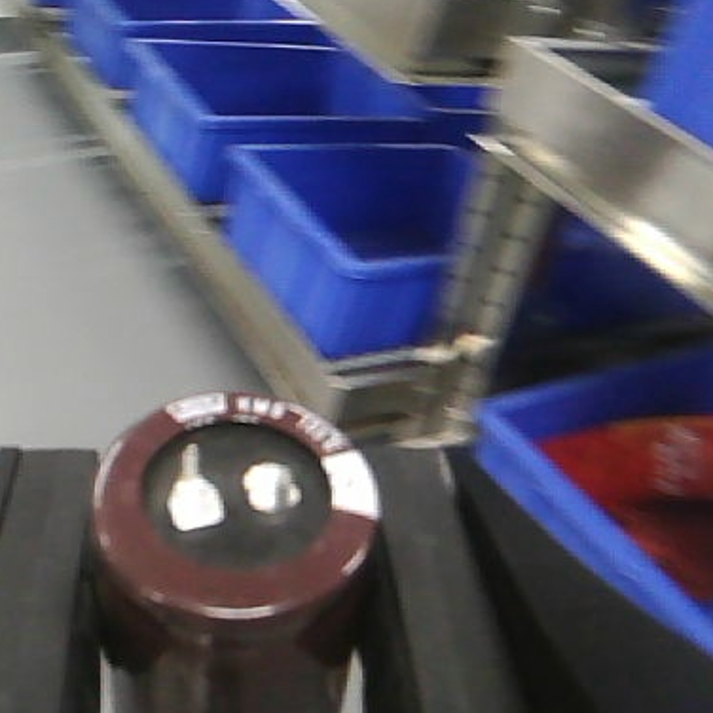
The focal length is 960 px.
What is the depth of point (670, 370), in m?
1.11
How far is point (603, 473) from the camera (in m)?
1.05
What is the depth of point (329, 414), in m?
1.17
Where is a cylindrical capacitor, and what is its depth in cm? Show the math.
Position in the image: (236, 505)
Opposite edges: (99, 569), (363, 569)
Size in pixels = 363 − 99 = 264 px
Actual size ≈ 2.3 cm
Depth = focal length × actual size / size in pixels = 960 × 2.3 / 264 = 8.4 cm
